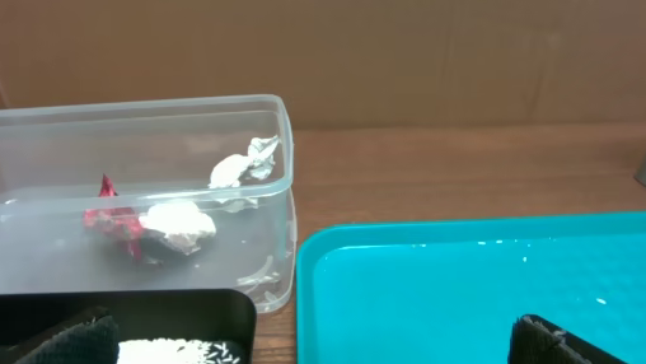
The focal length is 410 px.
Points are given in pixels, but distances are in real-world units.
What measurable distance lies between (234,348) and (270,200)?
0.106 m

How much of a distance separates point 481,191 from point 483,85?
0.665 ft

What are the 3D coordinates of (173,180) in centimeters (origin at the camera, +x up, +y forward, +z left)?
(0.2, 45.6, 16.6)

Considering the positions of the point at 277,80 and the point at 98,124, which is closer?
the point at 98,124

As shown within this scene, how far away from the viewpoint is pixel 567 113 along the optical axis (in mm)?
622

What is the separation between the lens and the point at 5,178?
1.401 feet

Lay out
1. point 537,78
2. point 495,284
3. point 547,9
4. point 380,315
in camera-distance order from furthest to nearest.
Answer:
point 537,78 → point 547,9 → point 495,284 → point 380,315

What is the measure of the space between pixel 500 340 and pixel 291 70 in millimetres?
420

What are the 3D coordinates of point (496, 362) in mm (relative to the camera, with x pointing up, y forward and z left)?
(-118, 271, -114)

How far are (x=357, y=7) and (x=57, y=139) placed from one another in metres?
0.382

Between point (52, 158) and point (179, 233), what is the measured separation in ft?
0.796

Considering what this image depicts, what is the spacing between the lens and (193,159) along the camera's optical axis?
1.458ft

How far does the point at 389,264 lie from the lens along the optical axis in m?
0.356

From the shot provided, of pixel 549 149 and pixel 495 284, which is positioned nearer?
pixel 495 284

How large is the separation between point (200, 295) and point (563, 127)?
579 millimetres

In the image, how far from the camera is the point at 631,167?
511mm

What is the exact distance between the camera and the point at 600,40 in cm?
57.0

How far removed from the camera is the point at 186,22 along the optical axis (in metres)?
0.530

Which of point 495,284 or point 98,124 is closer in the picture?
point 495,284

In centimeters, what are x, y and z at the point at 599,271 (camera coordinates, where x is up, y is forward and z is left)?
(-7.5, 34.6, -23.1)

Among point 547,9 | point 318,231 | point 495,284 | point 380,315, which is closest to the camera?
point 380,315

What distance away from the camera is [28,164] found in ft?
1.389

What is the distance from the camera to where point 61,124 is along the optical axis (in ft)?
1.329
